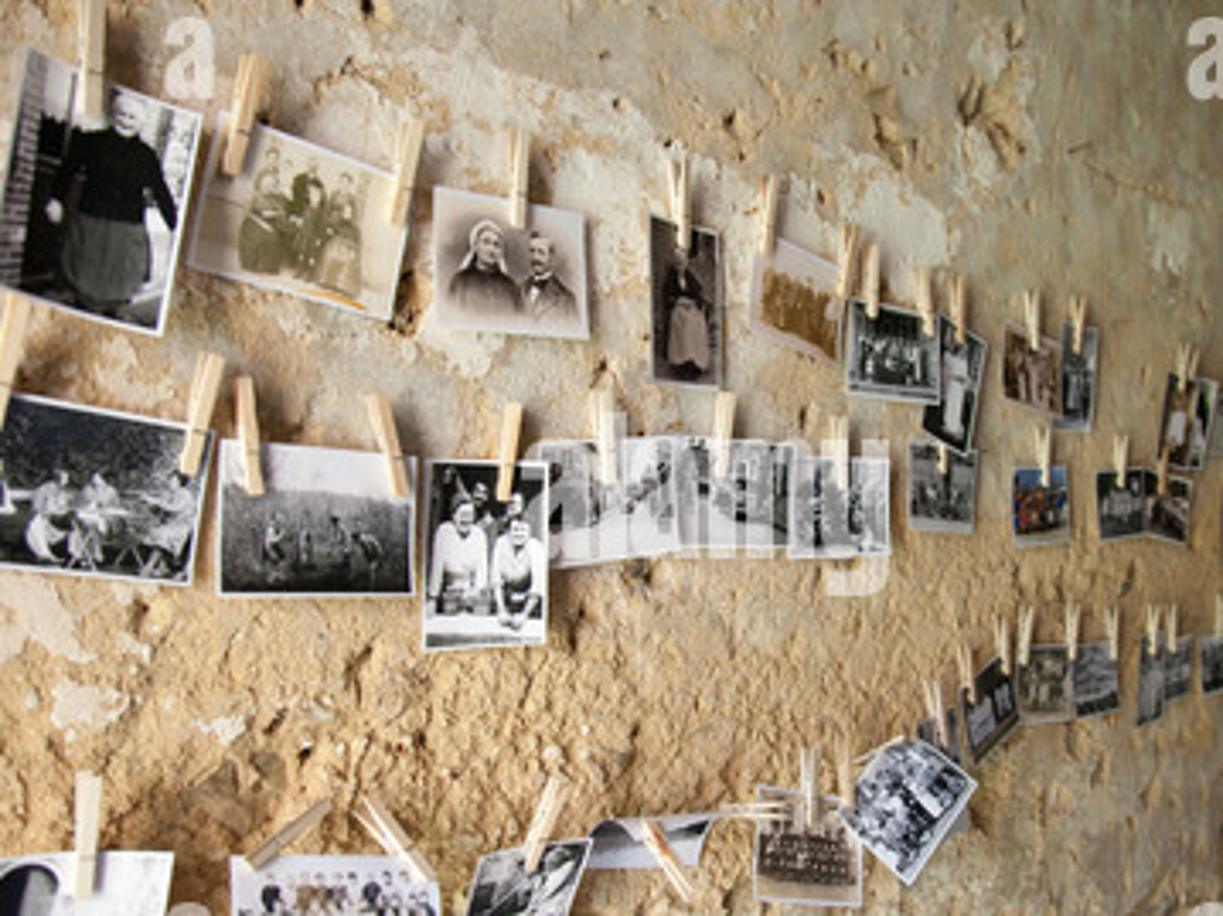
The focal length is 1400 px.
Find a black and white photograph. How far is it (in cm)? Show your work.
Pixel: (93, 199)
Opposite edges: (76, 66), (103, 321)
Size in pixels = sqrt((103 - 76)^2 + (321 - 66)^2) = 256 px
Actual size: about 14.1 cm
Distance from the camera = focal length * actual size / size in pixels = 1400 * 14.1 / 256 = 77.1 cm
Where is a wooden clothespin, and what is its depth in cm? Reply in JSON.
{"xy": [5, 362], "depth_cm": 73.5}
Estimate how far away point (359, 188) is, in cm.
86.8
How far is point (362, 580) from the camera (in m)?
0.864
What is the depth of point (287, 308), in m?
0.848
